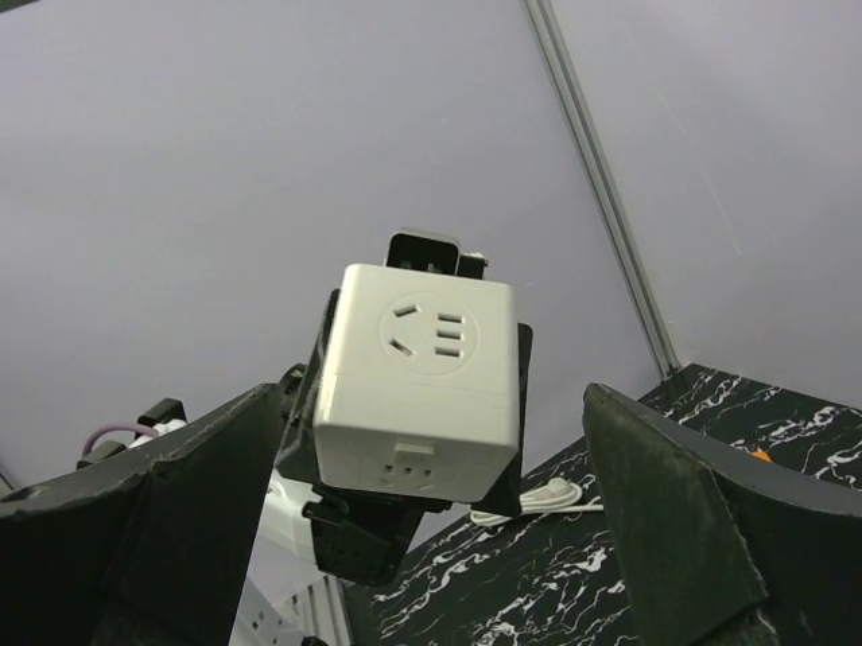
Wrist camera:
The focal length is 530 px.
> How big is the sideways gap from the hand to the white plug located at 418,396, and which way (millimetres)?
3mm left
